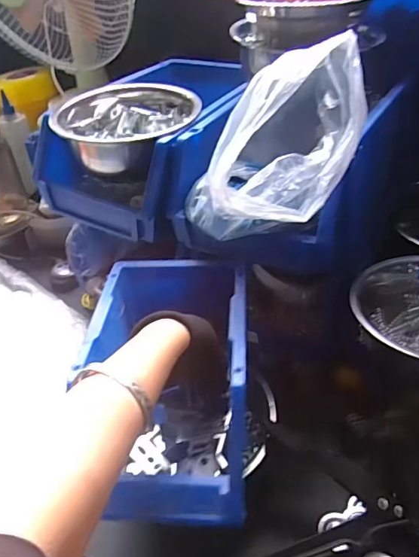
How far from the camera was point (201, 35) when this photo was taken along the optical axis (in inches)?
33.96

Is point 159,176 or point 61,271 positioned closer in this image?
point 159,176

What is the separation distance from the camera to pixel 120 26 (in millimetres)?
847

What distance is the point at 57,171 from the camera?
607 millimetres

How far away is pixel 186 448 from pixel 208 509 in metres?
0.08

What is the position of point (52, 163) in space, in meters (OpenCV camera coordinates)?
(-0.204, -0.149, 0.605)

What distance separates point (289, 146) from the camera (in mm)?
542

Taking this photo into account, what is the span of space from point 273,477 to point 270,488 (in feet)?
0.04

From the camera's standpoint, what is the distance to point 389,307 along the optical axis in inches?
22.22

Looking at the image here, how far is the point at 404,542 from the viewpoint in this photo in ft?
1.44

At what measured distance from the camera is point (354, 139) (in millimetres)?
420

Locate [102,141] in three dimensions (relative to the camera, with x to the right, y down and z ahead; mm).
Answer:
(-132, -169, 575)

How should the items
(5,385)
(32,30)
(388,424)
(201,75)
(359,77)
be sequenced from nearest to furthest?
(359,77) < (388,424) < (5,385) < (201,75) < (32,30)

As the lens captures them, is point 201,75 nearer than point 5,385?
No

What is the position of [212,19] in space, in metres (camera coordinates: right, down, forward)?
(0.005, -0.469, 0.845)

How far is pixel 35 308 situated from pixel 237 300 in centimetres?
45.3

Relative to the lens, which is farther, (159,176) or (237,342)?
(159,176)

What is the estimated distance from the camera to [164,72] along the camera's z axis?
31.00 inches

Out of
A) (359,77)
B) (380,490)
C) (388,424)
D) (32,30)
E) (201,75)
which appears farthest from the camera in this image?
(32,30)

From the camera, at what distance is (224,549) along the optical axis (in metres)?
0.46

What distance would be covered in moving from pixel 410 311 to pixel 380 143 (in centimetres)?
25.5

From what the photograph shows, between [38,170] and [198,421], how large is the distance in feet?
1.29

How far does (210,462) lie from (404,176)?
1.599 ft
